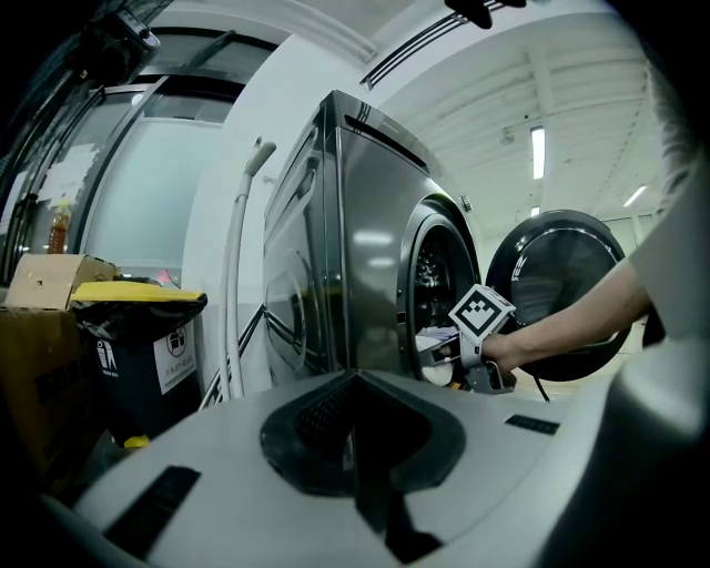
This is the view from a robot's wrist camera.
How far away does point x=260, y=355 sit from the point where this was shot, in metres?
Approximately 0.554 m.
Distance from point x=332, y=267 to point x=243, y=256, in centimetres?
Just about 75.2 cm.
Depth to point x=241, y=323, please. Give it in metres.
Close to 0.514 m.
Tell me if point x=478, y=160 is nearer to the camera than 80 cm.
No.
